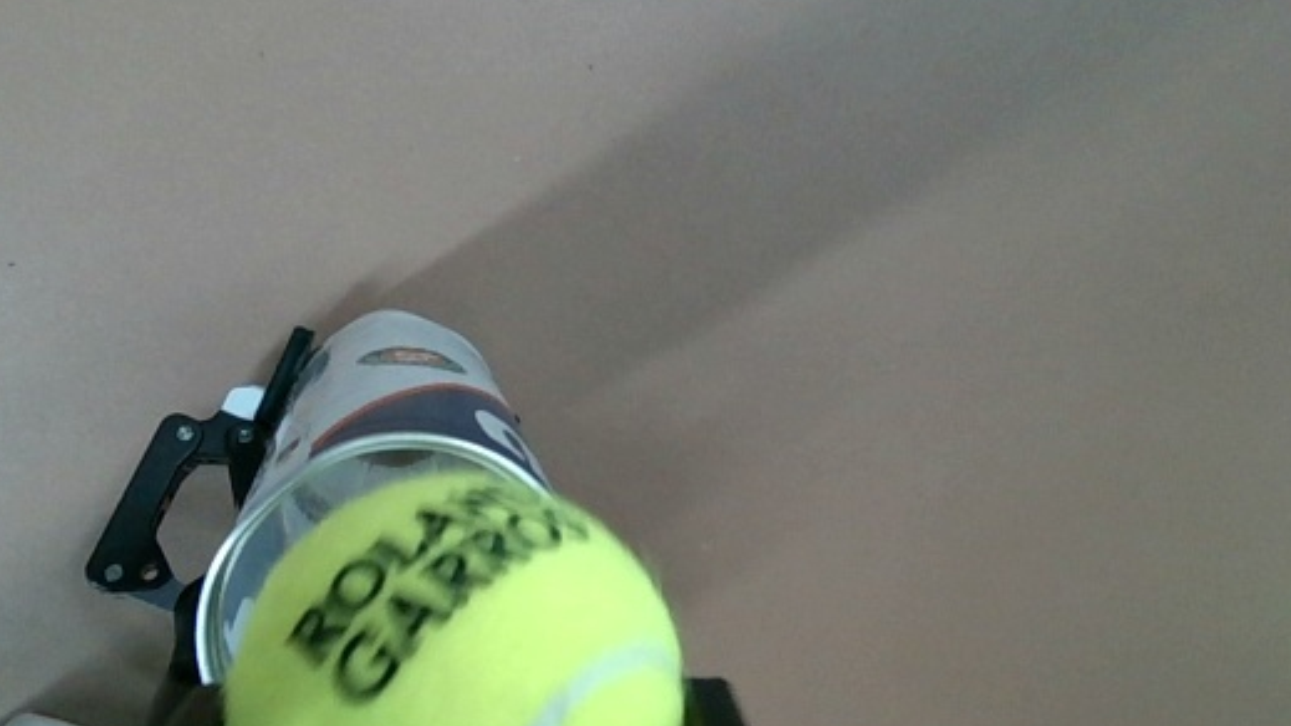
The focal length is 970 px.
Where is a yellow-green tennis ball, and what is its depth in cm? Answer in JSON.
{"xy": [453, 689], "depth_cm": 11.9}
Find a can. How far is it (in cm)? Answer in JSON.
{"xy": [399, 399], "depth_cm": 24.1}
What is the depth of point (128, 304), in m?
0.358
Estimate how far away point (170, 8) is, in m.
0.333
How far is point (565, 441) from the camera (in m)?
0.391
